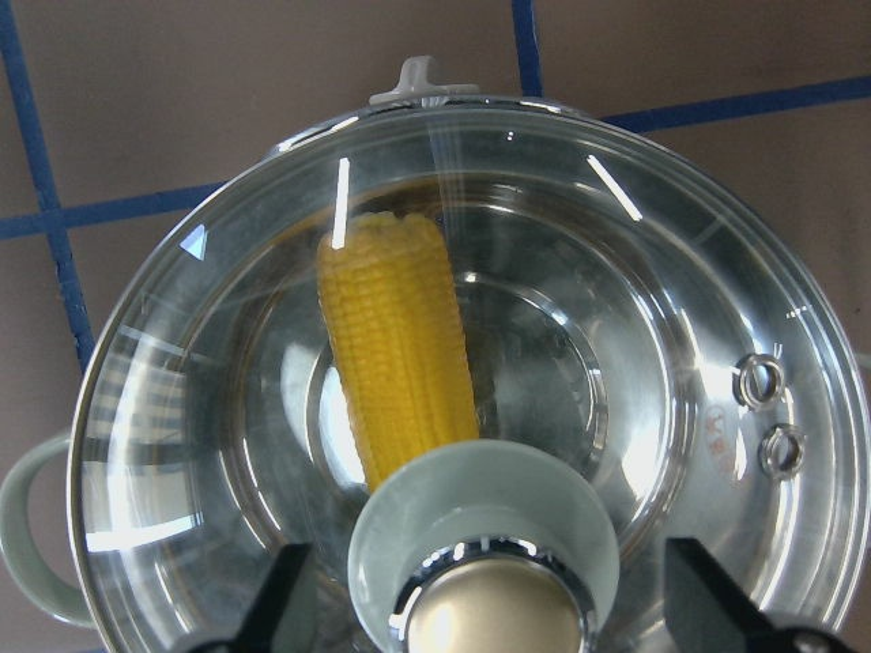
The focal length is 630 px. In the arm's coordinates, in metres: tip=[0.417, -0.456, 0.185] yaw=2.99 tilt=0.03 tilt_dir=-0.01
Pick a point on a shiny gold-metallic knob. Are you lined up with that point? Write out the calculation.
Shiny gold-metallic knob: pixel (490, 621)
Spot straight below the gripper: (486, 558)
Error right in the picture ≈ 0.001 m
Error up in the picture ≈ -0.007 m
Picture right, in the arm's axes = (cos(yaw), sin(yaw)) = (cos(2.99), sin(2.99)) = (-0.989, 0.151)
Picture up, in the arm's axes = (-sin(yaw), cos(yaw)) = (-0.151, -0.989)
Move = error right × picture right + error up × picture up = 0.001 × (-0.989, 0.151) + (-0.007) × (-0.151, -0.989) = (0.000, 0.007) m
Target = tip + move = (0.417, -0.456) + (0.000, 0.007) = (0.417, -0.449) m
Distance to move = √(0.000² + 0.007²) = 0.007 m
Lined up (within 0.02 m)? 0.007 < 0.02, so yes
